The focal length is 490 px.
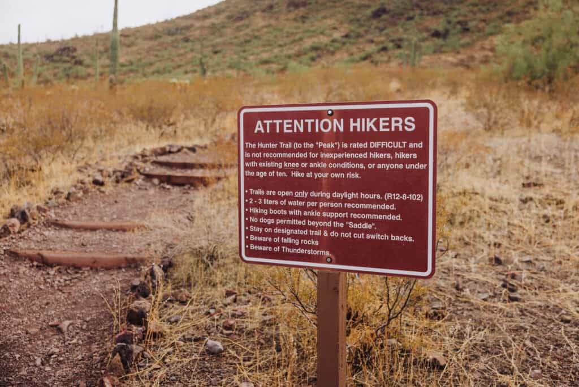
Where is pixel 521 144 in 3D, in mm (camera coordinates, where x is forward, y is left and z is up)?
(7750, -3674, 781)

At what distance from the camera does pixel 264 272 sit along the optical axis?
11.4 ft

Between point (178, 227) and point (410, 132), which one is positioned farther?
point (178, 227)

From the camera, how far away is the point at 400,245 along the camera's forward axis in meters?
1.95

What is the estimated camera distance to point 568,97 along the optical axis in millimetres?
9977

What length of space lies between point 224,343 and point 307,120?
5.71 ft

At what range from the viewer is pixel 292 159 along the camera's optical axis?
7.02 feet

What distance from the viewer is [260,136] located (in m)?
2.21

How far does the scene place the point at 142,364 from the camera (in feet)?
9.75

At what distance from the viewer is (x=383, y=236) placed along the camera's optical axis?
1971 mm

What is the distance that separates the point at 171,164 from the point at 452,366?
5.72 m

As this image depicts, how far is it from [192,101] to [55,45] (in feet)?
113

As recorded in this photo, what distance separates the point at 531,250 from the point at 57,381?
12.4ft

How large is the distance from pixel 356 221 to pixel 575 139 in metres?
7.30

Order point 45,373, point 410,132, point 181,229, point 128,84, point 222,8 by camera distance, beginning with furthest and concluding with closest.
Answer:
point 222,8
point 128,84
point 181,229
point 45,373
point 410,132

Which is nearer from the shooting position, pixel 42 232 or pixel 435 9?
pixel 42 232

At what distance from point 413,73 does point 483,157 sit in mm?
11499

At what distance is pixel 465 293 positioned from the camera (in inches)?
143

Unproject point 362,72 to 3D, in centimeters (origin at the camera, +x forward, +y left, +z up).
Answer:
(1747, -262, 433)

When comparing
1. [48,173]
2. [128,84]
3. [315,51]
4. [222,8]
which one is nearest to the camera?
[48,173]

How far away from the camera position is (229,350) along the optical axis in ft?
9.91

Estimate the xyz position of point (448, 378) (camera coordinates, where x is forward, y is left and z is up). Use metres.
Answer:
(2.71, -0.88, -1.02)

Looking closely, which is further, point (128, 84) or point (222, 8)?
point (222, 8)
